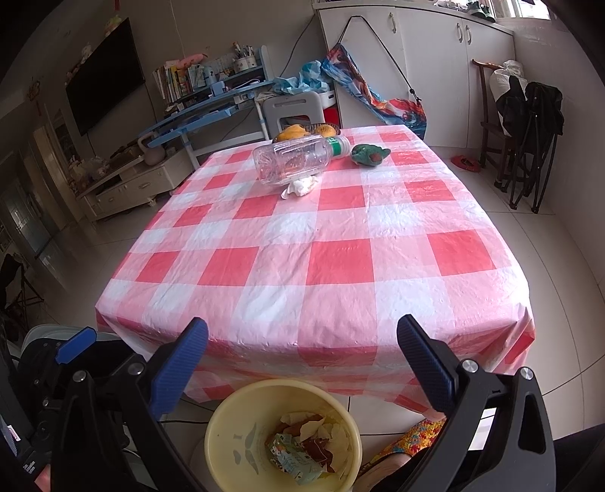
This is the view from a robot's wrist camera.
Query: Figure out whether point (225, 396) or point (141, 324) is nearer the camera.
A: point (141, 324)
B: point (225, 396)
Result: A: point (141, 324)
Query: Figure out whether point (208, 178) or point (157, 109) is nearer the camera.
A: point (208, 178)
B: point (157, 109)
Result: A: point (208, 178)
Query: Figure out whether point (233, 205) or point (478, 349) is nearer the camera.
A: point (478, 349)
B: point (233, 205)
Result: A: point (478, 349)
Query: depth from camera for point (313, 326)
A: 0.309 metres
B: 0.161 metres
Result: B: 0.161 metres
Query: how far point (478, 349) from point (141, 324)
A: 0.330 metres
B: 0.464 metres
Result: A: 0.330 metres
